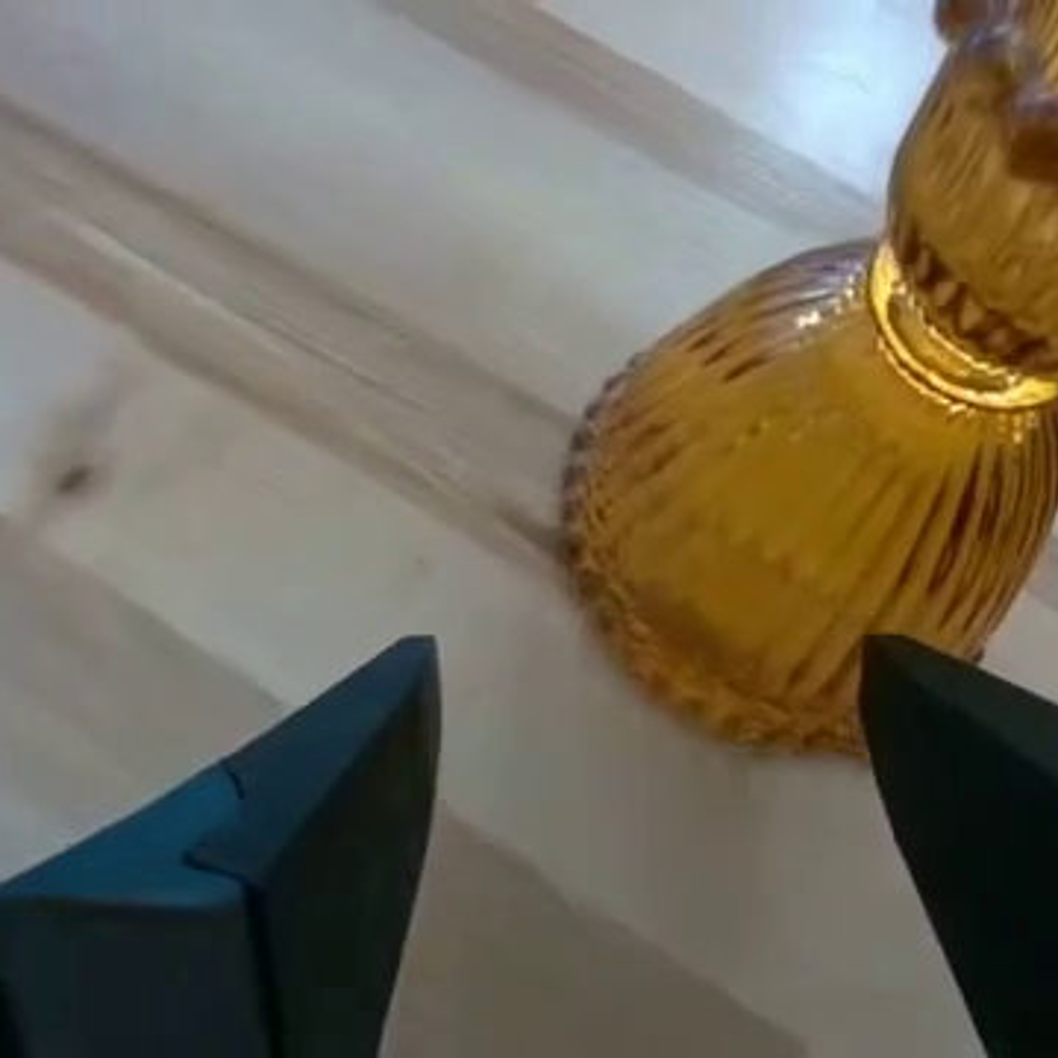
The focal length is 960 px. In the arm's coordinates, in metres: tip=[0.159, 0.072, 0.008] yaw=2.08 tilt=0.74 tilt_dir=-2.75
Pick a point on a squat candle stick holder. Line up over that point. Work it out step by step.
Squat candle stick holder: at (962, 383)
Going straight down, the gripper lands at: (640, 729)
Gap right in the picture ≈ 0.025 m
Gap up in the picture ≈ 0.027 m
Picture right, in the arm's axes = (cos(yaw), sin(yaw)) = (cos(2.08), sin(2.08)) = (-0.487, 0.873)
Picture up, in the arm's axes = (-sin(yaw), cos(yaw)) = (-0.873, -0.487)
Move = gap right × picture right + gap up × picture up = 0.025 × (-0.487, 0.873) + 0.027 × (-0.873, -0.487) = (-0.036, 0.009) m
New position = tip + move = (0.159, 0.072) + (-0.036, 0.009) = (0.123, 0.081) m
Distance to move = √((-0.036)² + 0.009²) = 0.037 m
Lined up already (within 0.02 m)? 0.037 ≥ 0.02, so no
